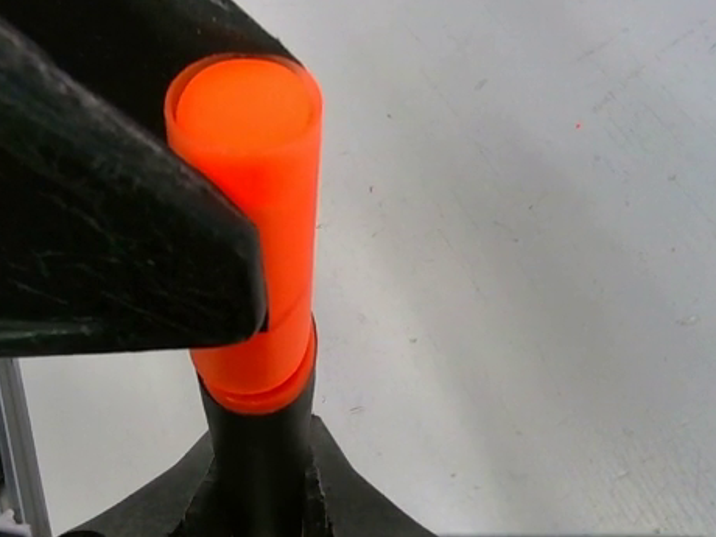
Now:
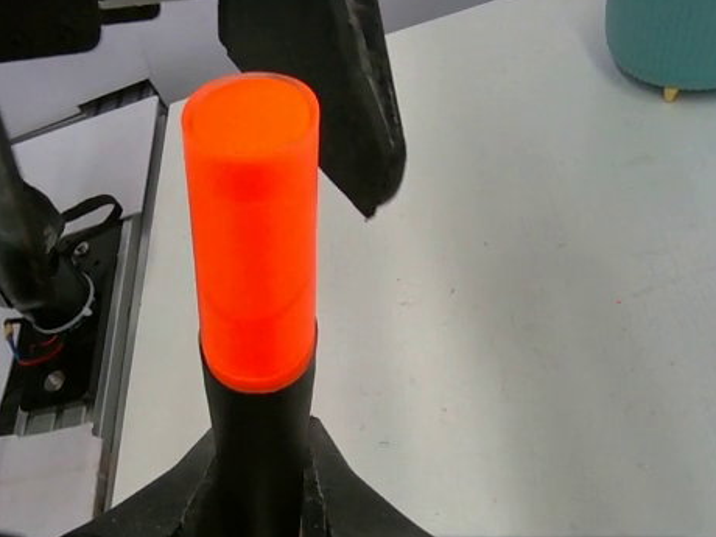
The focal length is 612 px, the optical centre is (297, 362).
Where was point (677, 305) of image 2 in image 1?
[652, 103]
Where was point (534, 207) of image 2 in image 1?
[431, 50]
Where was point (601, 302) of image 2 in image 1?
[556, 135]
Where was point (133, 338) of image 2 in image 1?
[21, 388]
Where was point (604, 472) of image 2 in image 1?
[640, 347]
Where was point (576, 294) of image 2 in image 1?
[522, 137]
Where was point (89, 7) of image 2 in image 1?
moved
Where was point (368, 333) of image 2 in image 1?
hidden
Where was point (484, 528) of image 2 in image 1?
[517, 472]
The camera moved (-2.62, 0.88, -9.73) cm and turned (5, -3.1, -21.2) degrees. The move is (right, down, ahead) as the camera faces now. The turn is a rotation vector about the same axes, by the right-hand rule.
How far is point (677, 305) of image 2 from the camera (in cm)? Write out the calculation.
Match in image 1: (652, 103)
Lens distortion: small
With the camera's turn undone = (652, 103) rotated by (-5, 3.1, 21.2) degrees = (750, 306)
Disparity in x = 750 - 677 = 73 px
Pixels from centre = 750 - 297 = 453 px
Depth = (focal length × move right - pixels from centre × move ahead) / disparity = (612 × (-2.62) - 453 × (-9.73)) / 73 = (-1603.44 - (-4407.69)) / 73 = 2804.25 / 73 = 38.4 cm
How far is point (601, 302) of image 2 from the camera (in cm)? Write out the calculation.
Match in image 1: (556, 135)
Lens distortion: small
With the camera's turn undone = (556, 135) rotated by (-5, 3.1, 21.2) degrees = (645, 302)
Disparity in x = 645 - 601 = 44 px
Pixels from centre = 645 - 297 = 348 px
Depth = (focal length × move right - pixels from centre × move ahead) / disparity = (612 × (-2.62) - 348 × (-9.73)) / 44 = (-1603.44 - (-3386.04)) / 44 = 1782.6 / 44 = 40.5 cm
